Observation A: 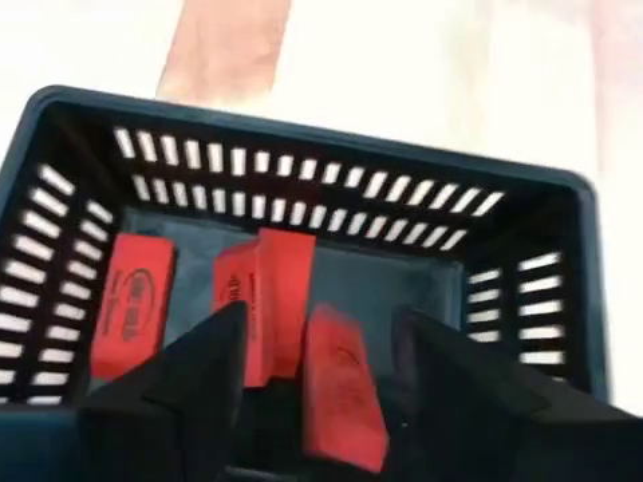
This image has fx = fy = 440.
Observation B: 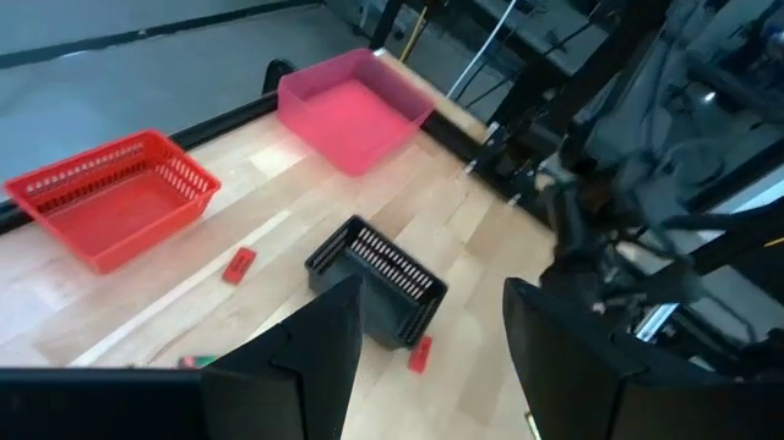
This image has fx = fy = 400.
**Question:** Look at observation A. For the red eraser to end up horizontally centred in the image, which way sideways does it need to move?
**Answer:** right

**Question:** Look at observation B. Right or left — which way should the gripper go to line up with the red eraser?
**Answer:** left

